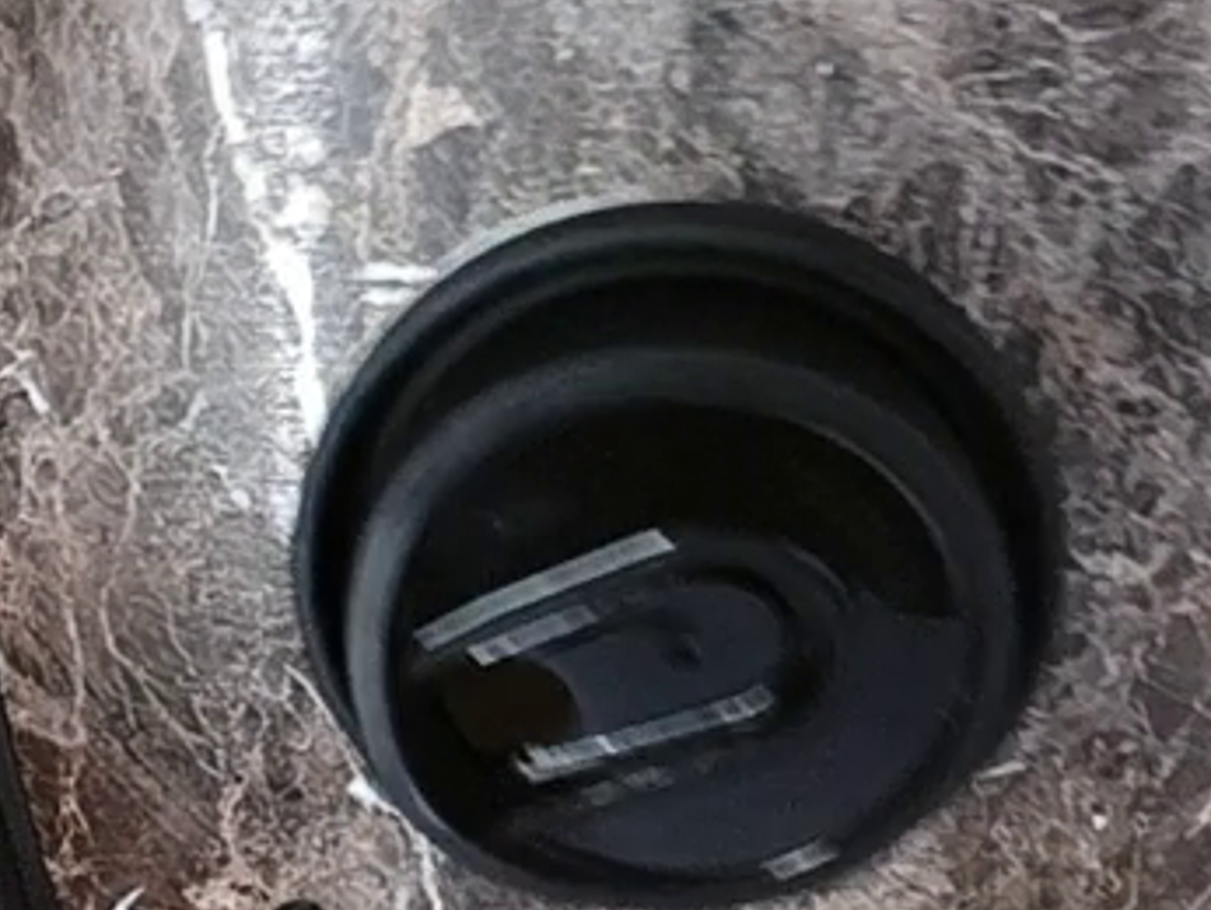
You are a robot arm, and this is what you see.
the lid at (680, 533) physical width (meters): 0.085
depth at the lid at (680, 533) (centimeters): 11.7
